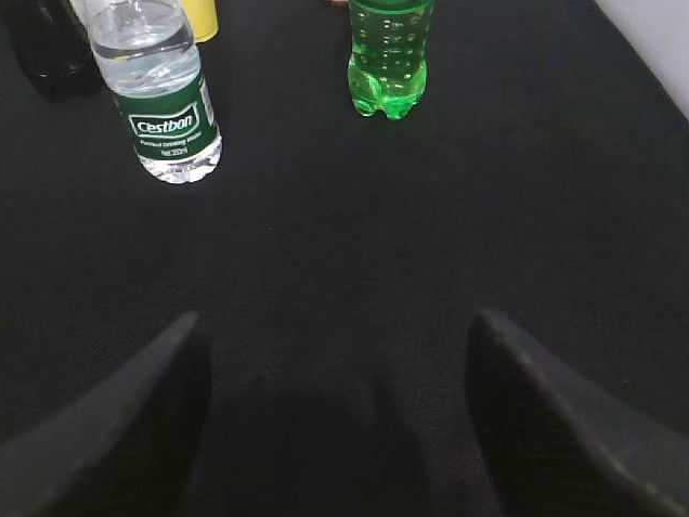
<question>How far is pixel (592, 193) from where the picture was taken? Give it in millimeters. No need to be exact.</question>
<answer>Roughly 343mm</answer>
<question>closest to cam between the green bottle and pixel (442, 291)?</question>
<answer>Pixel (442, 291)</answer>
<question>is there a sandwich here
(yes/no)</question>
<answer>No</answer>
